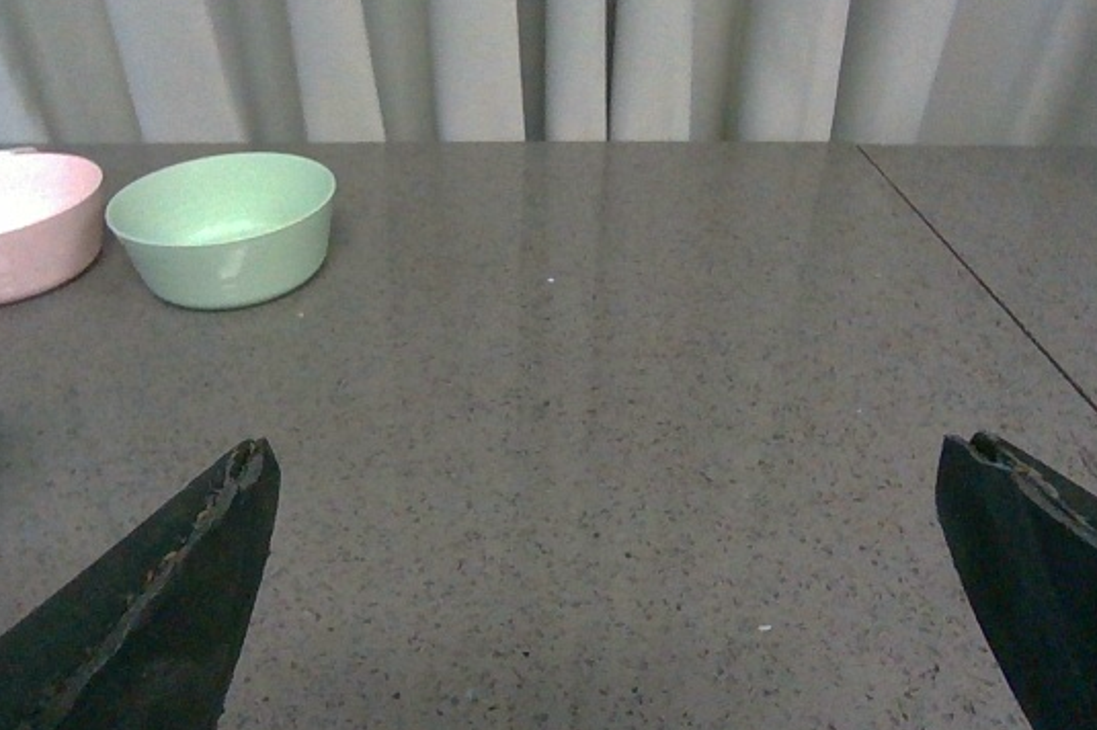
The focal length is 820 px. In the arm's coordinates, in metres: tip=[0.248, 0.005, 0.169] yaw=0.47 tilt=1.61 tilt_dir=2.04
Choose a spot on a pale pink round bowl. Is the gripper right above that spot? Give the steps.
Pale pink round bowl: pixel (5, 247)
Going straight down, the gripper lands: below the picture
Error right in the picture ≈ -0.271 m
Error up in the picture ≈ 0.290 m
Picture right, in the arm's axes = (cos(yaw), sin(yaw)) = (cos(0.47), sin(0.47)) = (0.892, 0.453)
Picture up, in the arm's axes = (-sin(yaw), cos(yaw)) = (-0.453, 0.892)
Move = error right × picture right + error up × picture up = -0.271 × (0.892, 0.453) + 0.290 × (-0.453, 0.892) = (-0.373, 0.136) m
New position = tip + move = (0.248, 0.005) + (-0.373, 0.136) = (-0.125, 0.141) m
Distance to move = √((-0.373)² + 0.136²) = 0.397 m
Lined up (within 0.02 m)? 0.397 ≥ 0.02, so no
